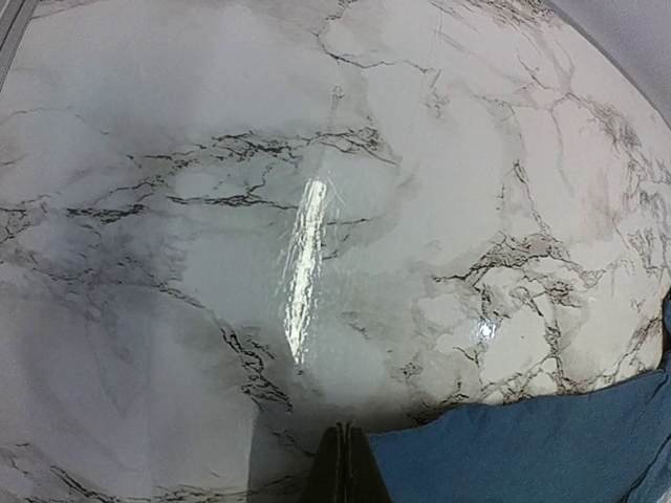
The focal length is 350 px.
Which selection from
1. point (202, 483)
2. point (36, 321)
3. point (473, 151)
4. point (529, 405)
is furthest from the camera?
point (529, 405)

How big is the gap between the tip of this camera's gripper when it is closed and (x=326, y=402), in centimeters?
4.5

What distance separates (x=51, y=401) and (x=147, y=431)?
0.042 metres

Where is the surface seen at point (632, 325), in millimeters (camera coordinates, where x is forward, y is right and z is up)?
(231, 251, -58)

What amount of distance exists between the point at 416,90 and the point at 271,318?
11.8 cm

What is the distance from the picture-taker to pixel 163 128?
11.2 centimetres

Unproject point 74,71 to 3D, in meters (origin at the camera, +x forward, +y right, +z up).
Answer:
(0.097, -0.104, 0.073)

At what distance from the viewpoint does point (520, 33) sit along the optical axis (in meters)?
0.174

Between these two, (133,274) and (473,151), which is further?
(473,151)

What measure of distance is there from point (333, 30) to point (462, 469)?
23.1 centimetres

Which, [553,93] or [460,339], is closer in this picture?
[460,339]

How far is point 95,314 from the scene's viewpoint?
106 mm

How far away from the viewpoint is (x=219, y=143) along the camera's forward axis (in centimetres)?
12.0

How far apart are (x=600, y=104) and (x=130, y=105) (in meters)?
0.304

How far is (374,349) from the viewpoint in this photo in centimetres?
14.4

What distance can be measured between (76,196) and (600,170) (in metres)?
0.303

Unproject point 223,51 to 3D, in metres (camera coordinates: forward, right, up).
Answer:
(0.118, -0.047, 0.081)

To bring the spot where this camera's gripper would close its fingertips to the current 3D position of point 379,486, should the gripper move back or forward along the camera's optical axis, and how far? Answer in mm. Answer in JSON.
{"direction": "back", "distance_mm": 31}

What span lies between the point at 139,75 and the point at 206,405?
0.128m

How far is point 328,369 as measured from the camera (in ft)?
0.449

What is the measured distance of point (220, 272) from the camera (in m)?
0.122

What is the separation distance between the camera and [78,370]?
0.103m

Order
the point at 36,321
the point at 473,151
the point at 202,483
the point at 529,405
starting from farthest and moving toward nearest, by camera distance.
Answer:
the point at 529,405 > the point at 473,151 > the point at 202,483 > the point at 36,321

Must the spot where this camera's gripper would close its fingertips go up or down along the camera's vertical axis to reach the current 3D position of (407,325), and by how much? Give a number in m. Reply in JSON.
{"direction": "up", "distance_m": 0.024}

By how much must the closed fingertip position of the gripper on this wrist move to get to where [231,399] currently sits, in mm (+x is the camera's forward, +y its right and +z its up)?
(31, -43, -1)

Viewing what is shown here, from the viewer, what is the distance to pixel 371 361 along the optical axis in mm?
143

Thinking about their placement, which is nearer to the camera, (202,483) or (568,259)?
(202,483)
